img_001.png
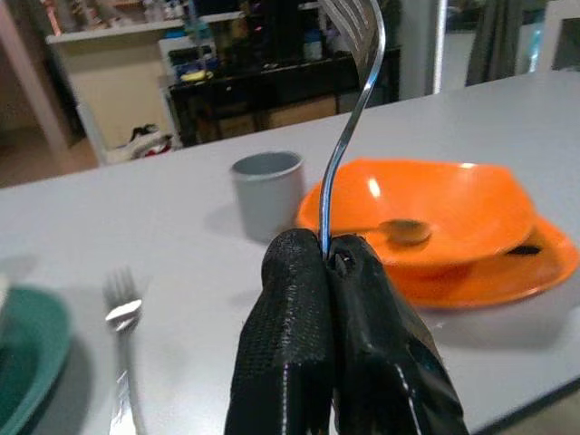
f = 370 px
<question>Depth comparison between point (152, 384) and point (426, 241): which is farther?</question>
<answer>point (426, 241)</answer>
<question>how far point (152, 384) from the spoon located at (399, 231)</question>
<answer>22.6 cm</answer>
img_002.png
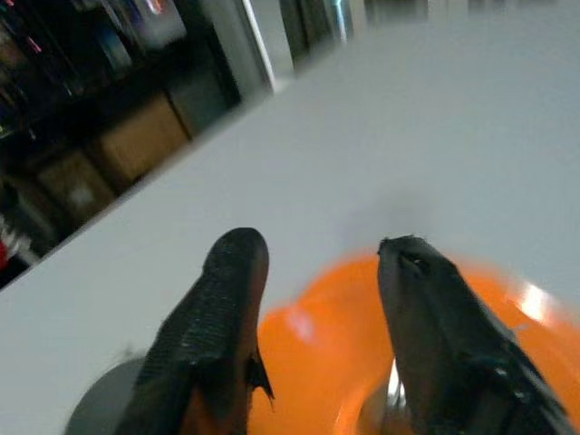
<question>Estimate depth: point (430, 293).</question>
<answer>7.1 cm</answer>
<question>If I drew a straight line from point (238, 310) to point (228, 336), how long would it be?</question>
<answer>0.6 cm</answer>
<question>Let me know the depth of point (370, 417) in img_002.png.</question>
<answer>21.8 cm</answer>
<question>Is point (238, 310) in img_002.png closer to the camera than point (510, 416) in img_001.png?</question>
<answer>yes</answer>
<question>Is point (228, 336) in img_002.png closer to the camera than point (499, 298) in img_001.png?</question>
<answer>yes</answer>
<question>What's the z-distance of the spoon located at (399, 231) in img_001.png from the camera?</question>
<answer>32.5 cm</answer>
